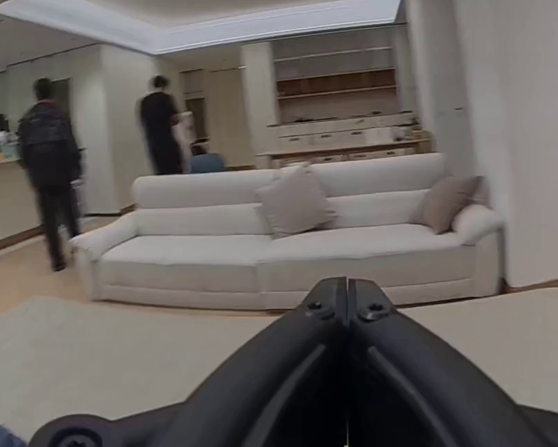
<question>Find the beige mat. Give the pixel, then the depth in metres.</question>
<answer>(126,349), 1.10 m</answer>
